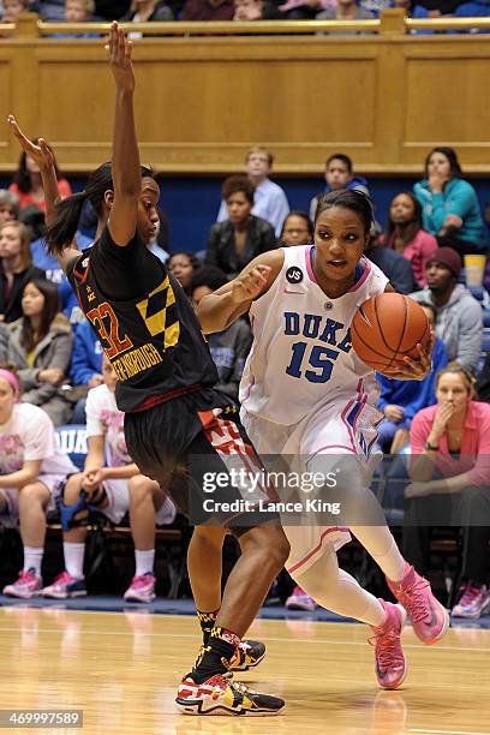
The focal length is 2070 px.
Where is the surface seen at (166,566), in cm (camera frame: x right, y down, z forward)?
(-50, 125, 1306)

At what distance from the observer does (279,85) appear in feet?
58.8

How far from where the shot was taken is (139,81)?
18.4 m

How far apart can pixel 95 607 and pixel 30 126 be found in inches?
311

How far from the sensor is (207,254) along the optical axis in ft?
50.6

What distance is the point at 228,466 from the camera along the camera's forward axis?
260 inches

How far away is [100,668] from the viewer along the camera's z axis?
26.2 feet

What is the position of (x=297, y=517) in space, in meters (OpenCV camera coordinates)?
(0.18, 0.52, 7.17)

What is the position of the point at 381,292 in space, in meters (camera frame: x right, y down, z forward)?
(0.49, -0.27, 7.48)

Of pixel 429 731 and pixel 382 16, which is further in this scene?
pixel 382 16

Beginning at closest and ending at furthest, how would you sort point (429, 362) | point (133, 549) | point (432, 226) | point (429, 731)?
point (429, 731) < point (429, 362) < point (133, 549) < point (432, 226)

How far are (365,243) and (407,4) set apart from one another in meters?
11.2

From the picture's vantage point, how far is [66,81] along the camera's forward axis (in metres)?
18.6

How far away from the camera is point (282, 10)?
18332 millimetres

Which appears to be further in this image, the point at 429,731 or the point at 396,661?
the point at 396,661

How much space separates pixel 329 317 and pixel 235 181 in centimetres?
786

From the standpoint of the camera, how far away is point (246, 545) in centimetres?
666

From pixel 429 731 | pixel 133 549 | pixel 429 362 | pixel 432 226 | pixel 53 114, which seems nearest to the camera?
pixel 429 731

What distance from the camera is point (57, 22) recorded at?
19.4 metres

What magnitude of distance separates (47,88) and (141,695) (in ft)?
40.2

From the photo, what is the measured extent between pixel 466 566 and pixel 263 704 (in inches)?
197

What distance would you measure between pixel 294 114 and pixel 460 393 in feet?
22.0

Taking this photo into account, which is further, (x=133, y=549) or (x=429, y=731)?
(x=133, y=549)
